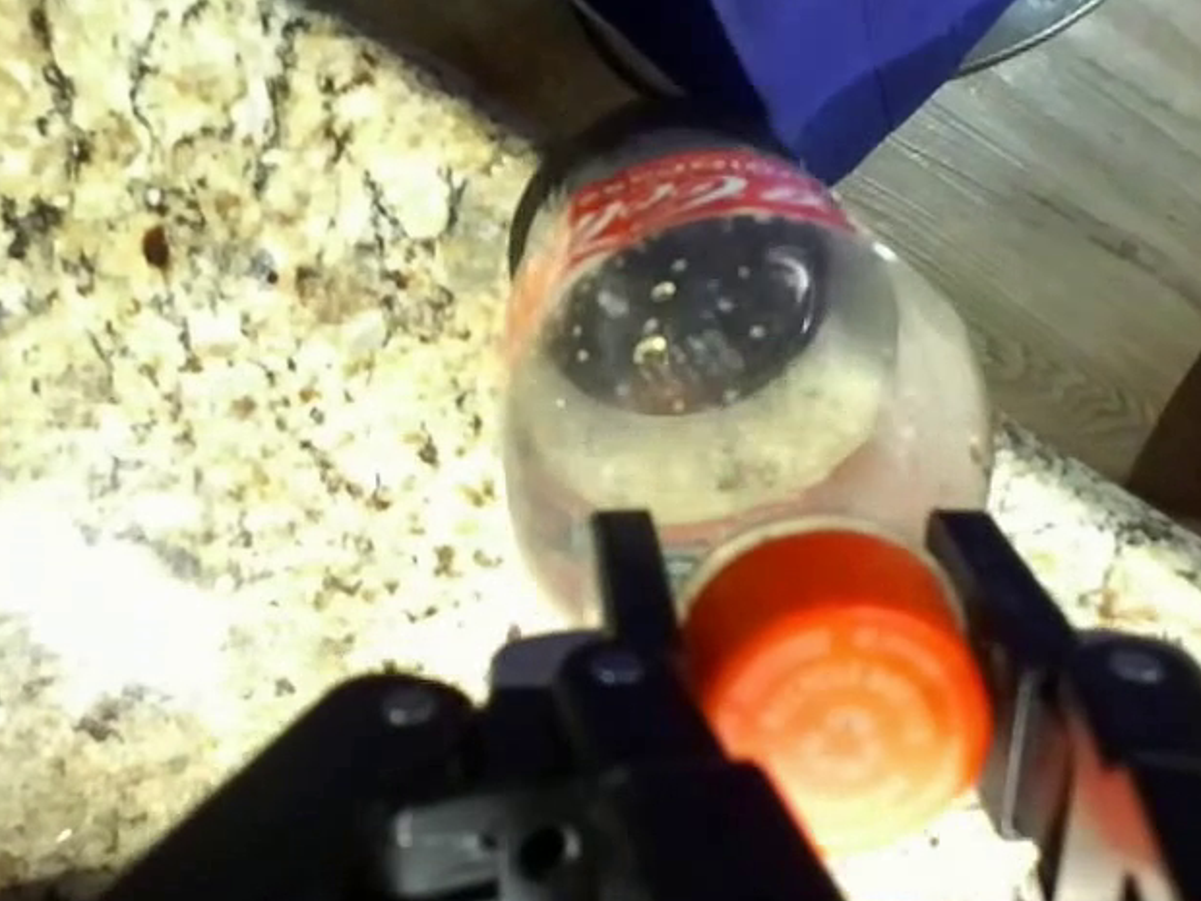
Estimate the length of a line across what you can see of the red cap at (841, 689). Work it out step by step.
Real size: about 3.3 cm
Endpoints: (778, 538), (902, 836)
Apparent size = sqrt((902 - 778)^2 + (836 - 538)^2) = 323 px
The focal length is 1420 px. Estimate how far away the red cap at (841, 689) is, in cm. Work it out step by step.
Depth = focal length * real size / apparent size = 1420 * 3.3 / 323 = 14.5 cm
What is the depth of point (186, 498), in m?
0.374
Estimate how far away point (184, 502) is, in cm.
37.4
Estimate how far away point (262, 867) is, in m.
0.100
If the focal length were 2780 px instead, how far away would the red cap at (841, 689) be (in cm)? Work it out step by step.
Depth = focal length * real size / apparent size = 2780 * 3.3 / 323 = 28.4 cm
